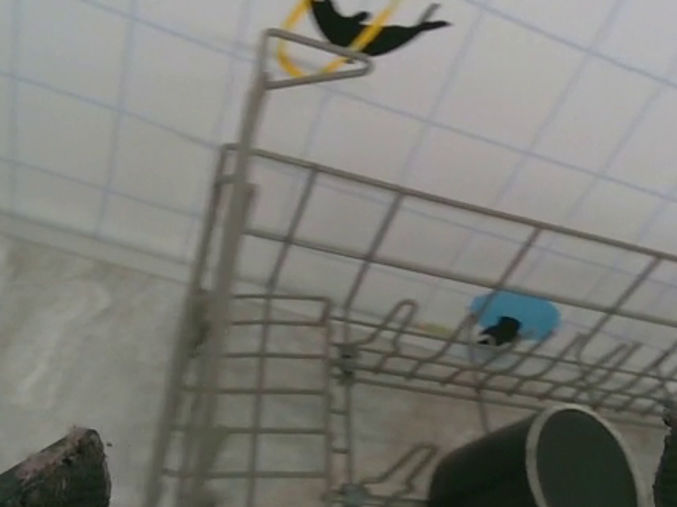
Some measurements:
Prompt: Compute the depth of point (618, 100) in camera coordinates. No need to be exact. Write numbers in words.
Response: Four hundred twenty-five millimetres

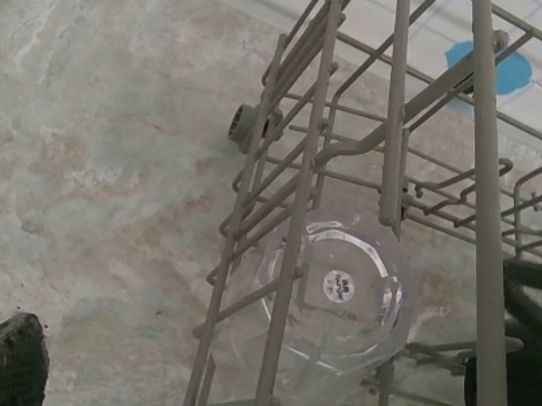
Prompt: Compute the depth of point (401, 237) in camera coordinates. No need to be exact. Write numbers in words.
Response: Four hundred millimetres

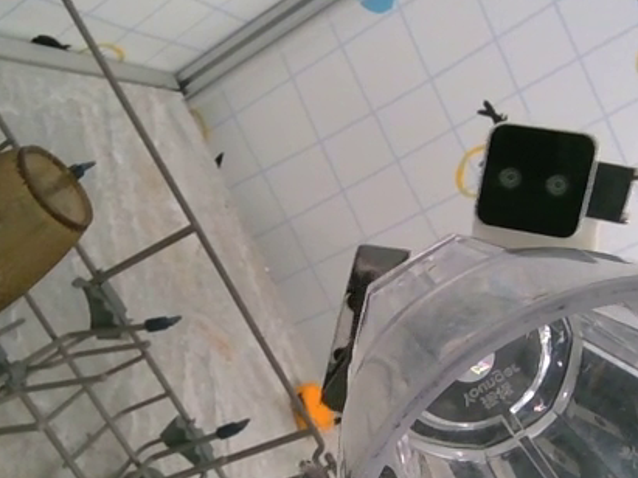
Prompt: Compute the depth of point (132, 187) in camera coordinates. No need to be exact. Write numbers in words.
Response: Six hundred nine millimetres

